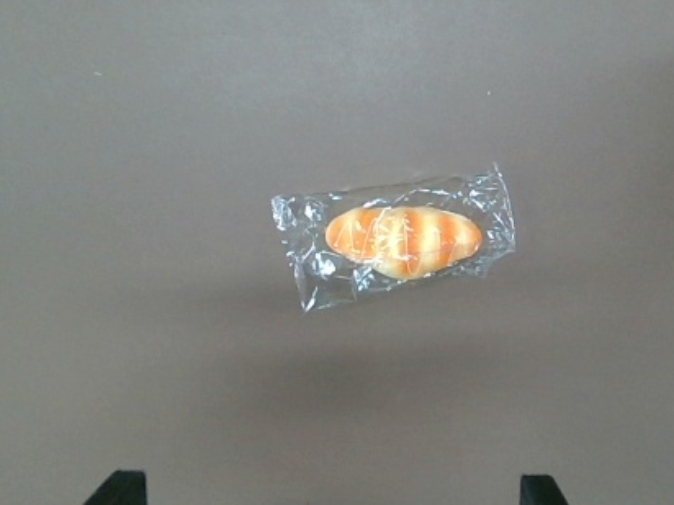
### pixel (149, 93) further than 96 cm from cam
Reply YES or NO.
NO

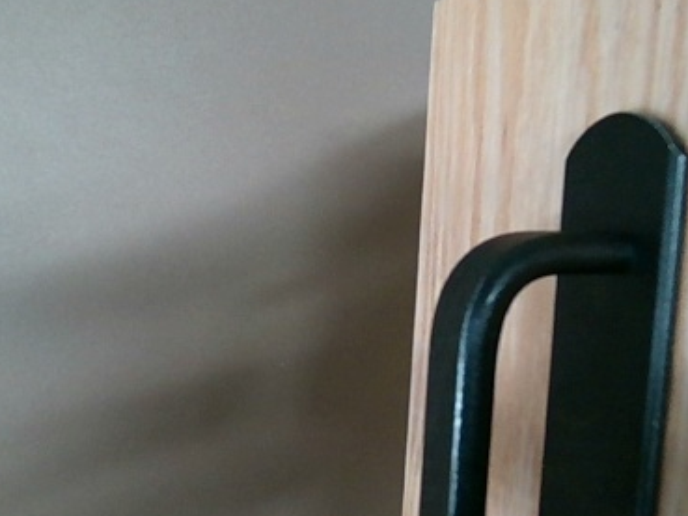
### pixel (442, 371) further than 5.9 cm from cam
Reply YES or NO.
YES

